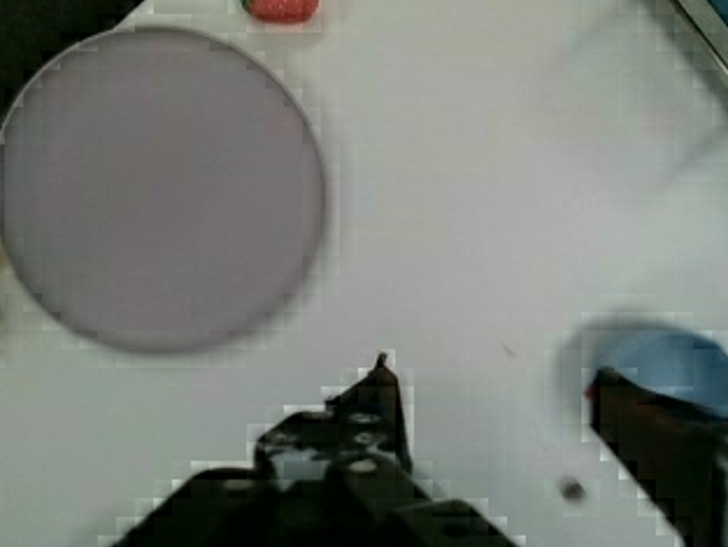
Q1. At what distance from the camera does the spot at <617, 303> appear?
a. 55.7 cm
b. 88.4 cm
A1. a. 55.7 cm

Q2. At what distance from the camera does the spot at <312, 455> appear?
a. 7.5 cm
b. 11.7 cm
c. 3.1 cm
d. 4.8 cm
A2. b. 11.7 cm

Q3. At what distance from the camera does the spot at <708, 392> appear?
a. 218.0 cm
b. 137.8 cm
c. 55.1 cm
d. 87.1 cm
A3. c. 55.1 cm

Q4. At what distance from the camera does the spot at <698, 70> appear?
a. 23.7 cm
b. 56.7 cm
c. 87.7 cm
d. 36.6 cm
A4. b. 56.7 cm

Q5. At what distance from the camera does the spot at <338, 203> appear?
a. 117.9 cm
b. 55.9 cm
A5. b. 55.9 cm

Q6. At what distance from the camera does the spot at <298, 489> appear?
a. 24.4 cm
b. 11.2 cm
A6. b. 11.2 cm

